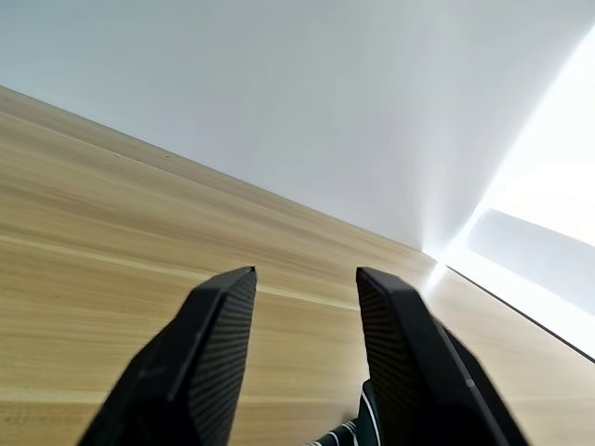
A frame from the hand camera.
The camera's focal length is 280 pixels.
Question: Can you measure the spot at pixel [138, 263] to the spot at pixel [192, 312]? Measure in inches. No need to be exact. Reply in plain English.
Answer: Straight line: 8 in.

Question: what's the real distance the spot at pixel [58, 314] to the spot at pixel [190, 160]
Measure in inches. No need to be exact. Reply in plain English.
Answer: Straight line: 18 in.

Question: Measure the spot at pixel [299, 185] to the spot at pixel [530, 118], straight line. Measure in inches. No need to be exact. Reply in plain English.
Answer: Around 26 in.

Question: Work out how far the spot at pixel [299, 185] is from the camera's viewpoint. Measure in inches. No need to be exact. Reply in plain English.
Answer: Roughly 26 in from the viewpoint.

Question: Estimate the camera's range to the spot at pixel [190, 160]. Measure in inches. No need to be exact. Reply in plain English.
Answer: Depth: 22 in.

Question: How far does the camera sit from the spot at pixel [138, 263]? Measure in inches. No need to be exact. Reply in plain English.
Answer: Its depth is about 9 in.

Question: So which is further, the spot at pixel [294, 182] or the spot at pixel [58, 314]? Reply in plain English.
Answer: The spot at pixel [294, 182] is further.

